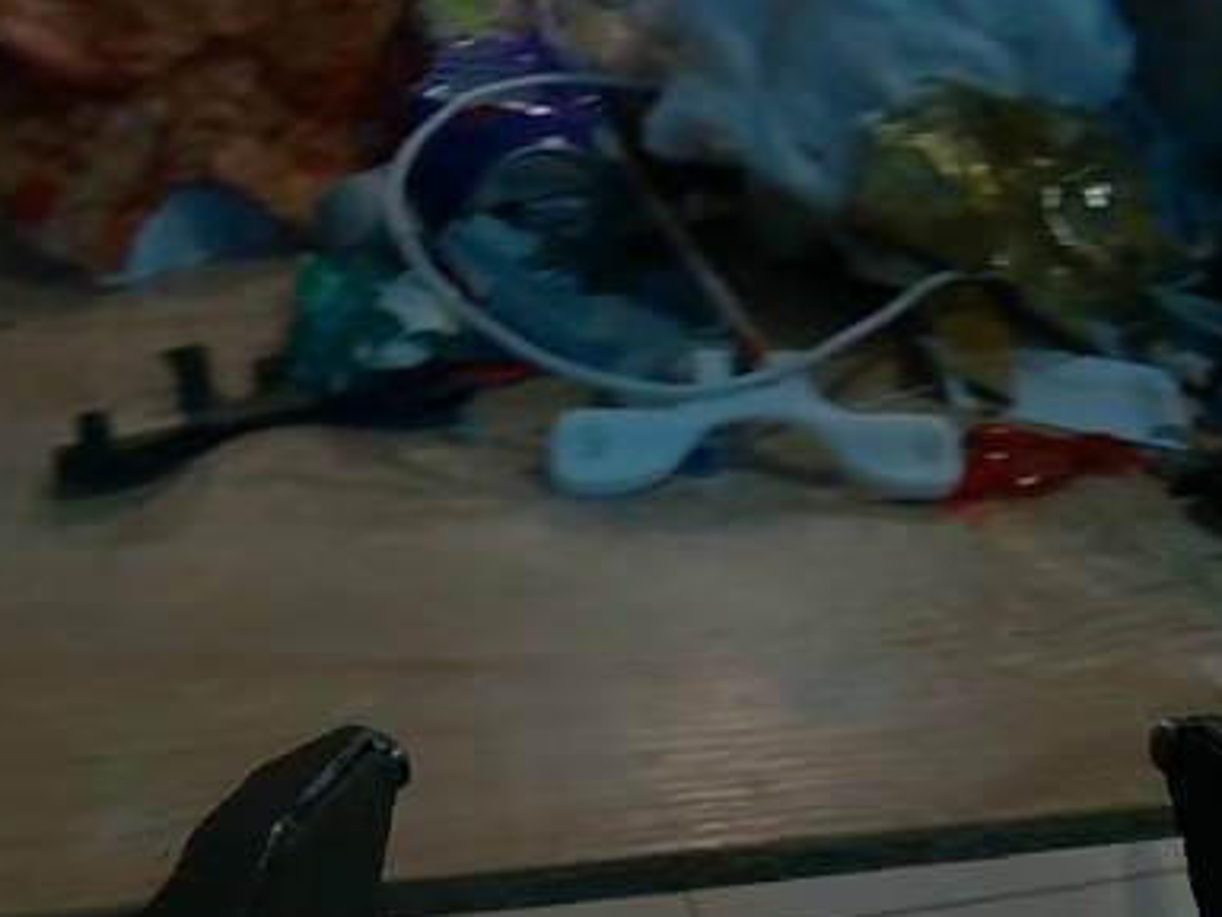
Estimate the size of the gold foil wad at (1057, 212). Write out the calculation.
Actual span ≈ 10.6 cm
Edge pixels: (873, 125), (1167, 264)
Span in the image = sqrt((1167 - 873)^2 + (264 - 125)^2) = 325 px
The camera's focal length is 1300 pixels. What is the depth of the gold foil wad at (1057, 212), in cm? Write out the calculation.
Depth = focal length * actual span / span in the image = 1300 * 10.6 / 325 = 42.4 cm
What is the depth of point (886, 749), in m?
0.27
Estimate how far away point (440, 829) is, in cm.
23.7
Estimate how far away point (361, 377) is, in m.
0.35
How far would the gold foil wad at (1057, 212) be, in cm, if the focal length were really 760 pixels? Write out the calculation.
Depth = focal length * actual span / span in the image = 760 * 10.6 / 325 = 24.8 cm
